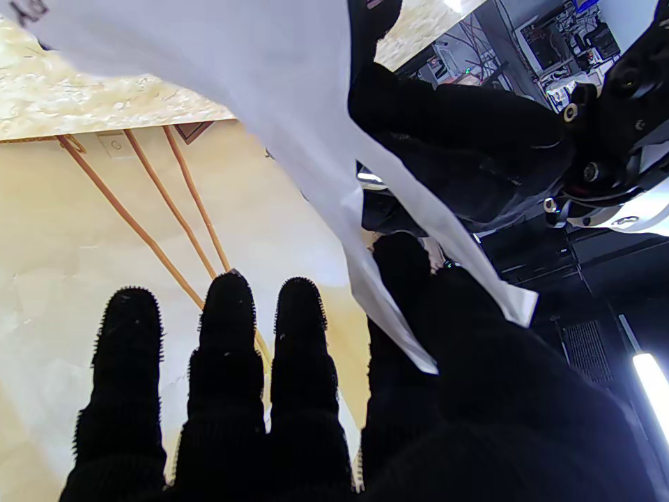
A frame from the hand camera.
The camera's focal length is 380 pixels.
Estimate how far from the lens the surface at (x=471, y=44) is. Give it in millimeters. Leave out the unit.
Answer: 2242
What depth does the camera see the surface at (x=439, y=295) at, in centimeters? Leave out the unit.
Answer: 7.8
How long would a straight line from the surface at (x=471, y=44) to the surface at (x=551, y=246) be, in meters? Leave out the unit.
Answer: 1.805
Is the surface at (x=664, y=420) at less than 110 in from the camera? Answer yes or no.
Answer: yes
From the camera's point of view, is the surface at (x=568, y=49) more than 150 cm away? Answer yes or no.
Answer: yes
